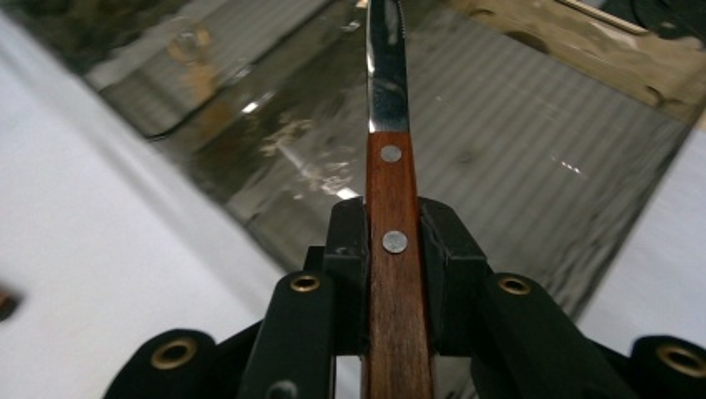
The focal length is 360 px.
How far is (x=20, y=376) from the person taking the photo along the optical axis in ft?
0.645

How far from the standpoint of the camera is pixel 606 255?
13.7 cm

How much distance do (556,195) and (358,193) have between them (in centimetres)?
12.1

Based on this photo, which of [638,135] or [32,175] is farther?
[32,175]

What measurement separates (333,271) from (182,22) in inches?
12.26

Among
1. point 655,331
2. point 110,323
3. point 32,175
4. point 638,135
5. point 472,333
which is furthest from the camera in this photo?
point 32,175

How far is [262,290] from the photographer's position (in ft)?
0.678

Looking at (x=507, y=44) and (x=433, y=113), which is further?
(x=507, y=44)

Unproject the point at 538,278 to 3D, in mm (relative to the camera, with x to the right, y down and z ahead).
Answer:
(103, 44, 199)

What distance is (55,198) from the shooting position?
243 mm

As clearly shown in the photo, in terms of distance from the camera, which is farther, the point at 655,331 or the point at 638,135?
the point at 638,135

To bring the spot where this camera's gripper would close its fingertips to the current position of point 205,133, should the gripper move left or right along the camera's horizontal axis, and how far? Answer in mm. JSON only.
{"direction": "left", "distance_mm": 82}

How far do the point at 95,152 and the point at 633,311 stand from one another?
1.147ft

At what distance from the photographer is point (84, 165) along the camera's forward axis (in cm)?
25.3

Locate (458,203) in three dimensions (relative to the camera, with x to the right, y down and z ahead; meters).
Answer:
(0.065, 0.002, 0.221)

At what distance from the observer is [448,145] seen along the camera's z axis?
0.782 feet

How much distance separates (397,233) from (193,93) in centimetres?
24.2

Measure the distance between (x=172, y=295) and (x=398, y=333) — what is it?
18.0 centimetres

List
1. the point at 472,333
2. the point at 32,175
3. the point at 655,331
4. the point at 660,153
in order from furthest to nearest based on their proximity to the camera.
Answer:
the point at 32,175 > the point at 655,331 > the point at 660,153 > the point at 472,333

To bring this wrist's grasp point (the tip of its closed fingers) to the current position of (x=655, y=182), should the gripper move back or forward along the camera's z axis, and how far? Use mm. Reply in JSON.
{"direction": "forward", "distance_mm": 31}

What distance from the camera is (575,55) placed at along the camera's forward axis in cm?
26.0

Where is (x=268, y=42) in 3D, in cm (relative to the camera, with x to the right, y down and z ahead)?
(-6.7, -12.6, 28.9)

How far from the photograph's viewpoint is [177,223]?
0.228 m

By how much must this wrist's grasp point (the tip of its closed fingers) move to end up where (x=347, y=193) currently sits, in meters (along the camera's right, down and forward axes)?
(-0.012, -0.010, 0.117)

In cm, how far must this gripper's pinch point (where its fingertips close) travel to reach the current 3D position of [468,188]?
13.0

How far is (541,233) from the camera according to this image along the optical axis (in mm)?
209
